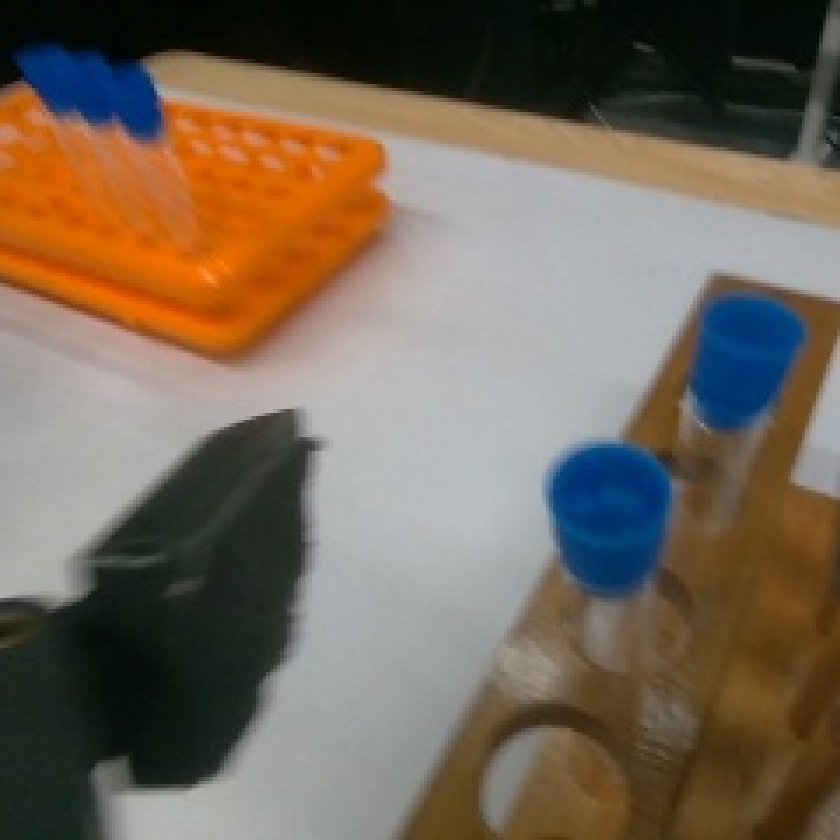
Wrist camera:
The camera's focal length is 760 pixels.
The z-distance from the camera to the blue cap @ (x=607, y=481) is 10 cm.
Physically, the blue cap @ (x=607, y=481) is about 2 cm in length.
